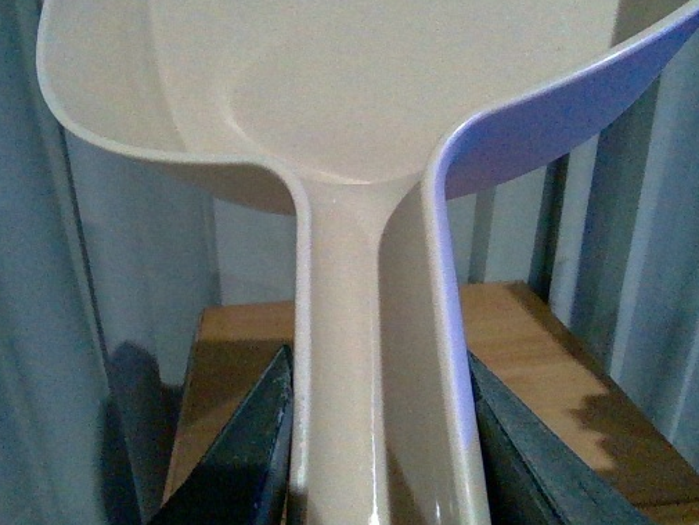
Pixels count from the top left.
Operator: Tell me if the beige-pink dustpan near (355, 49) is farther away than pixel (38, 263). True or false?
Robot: False.
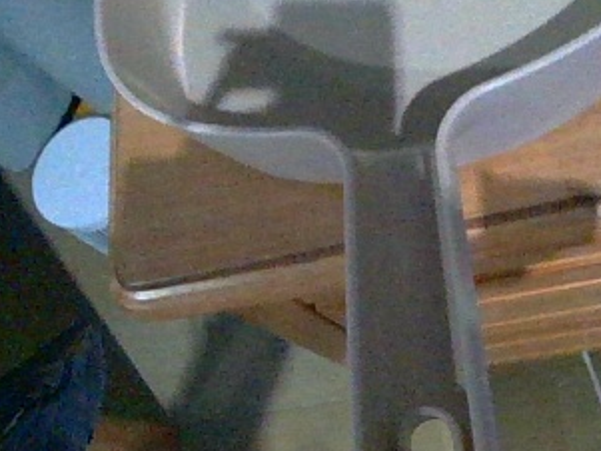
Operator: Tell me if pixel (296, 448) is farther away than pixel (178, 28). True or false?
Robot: True.
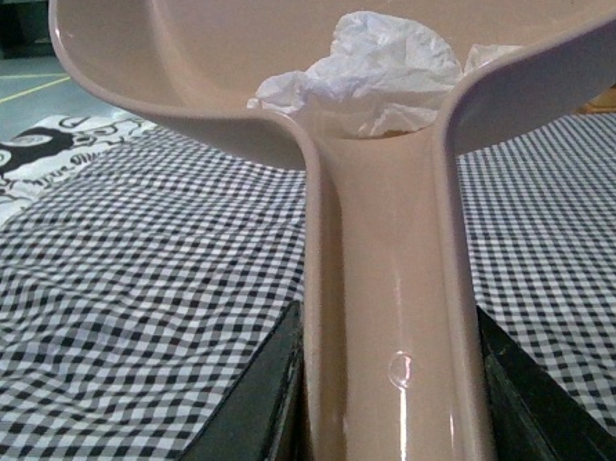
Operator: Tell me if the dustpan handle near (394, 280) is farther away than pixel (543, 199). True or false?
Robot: False.
